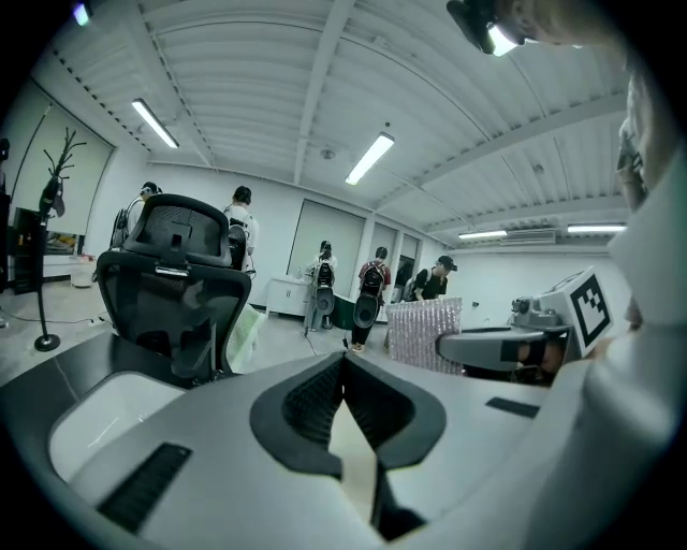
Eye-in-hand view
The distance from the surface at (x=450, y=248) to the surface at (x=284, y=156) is 16.4 feet.
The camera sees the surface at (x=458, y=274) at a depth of 13.7 feet.
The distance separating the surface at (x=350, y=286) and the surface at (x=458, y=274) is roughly 10.8 feet.
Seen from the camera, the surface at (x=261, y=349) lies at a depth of 5.5 feet.
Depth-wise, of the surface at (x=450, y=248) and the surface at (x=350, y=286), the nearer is the surface at (x=350, y=286).
